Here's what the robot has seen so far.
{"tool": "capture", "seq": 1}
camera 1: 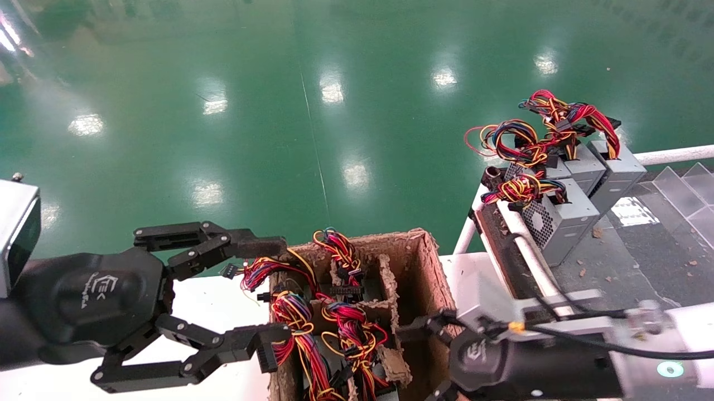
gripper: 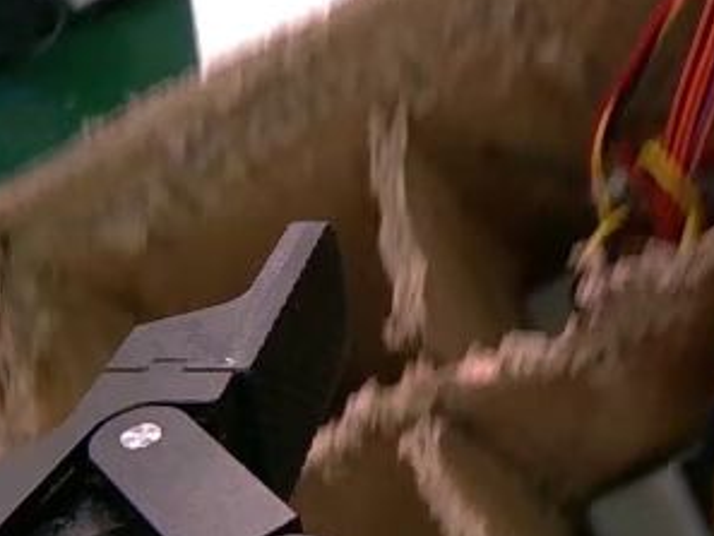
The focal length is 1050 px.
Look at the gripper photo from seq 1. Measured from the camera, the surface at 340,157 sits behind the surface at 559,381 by 6 cm.
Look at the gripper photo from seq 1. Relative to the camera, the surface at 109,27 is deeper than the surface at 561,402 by 192 cm.
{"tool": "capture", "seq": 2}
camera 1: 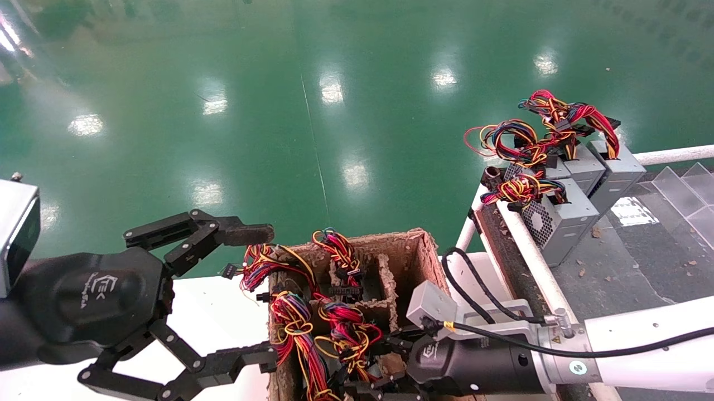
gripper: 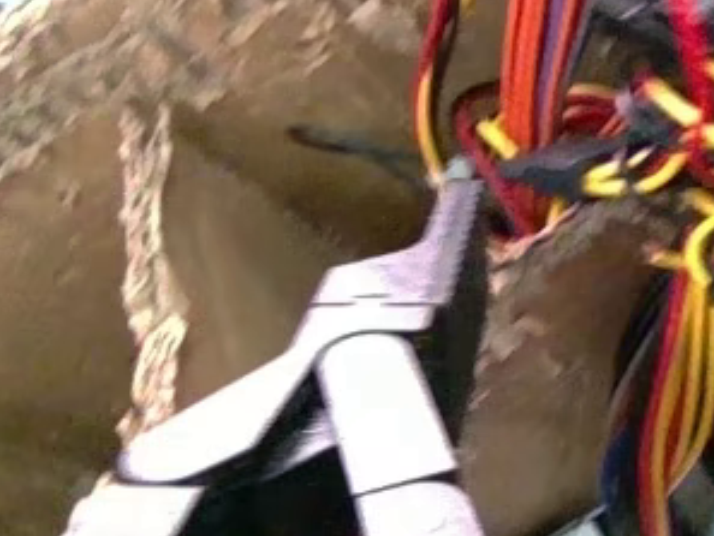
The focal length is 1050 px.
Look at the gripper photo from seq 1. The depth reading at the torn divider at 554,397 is 26 cm.
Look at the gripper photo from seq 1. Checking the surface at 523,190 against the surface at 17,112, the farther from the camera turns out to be the surface at 17,112.
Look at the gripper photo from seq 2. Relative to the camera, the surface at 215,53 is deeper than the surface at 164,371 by 4 cm.
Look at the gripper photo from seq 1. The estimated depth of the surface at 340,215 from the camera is 33 cm.
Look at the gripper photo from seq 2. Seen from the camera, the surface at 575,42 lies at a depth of 17 cm.
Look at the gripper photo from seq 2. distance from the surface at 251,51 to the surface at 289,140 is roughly 3 cm
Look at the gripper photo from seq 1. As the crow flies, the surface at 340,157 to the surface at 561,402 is 10 cm.
